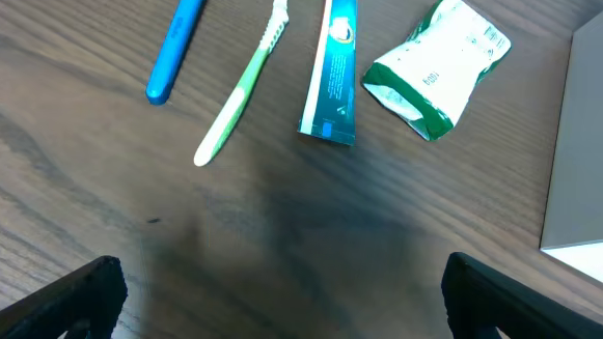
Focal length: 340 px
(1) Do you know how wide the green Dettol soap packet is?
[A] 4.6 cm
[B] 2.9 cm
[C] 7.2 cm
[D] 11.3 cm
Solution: [A]
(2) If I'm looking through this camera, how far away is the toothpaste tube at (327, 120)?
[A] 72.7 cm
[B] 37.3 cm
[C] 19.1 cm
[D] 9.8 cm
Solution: [C]
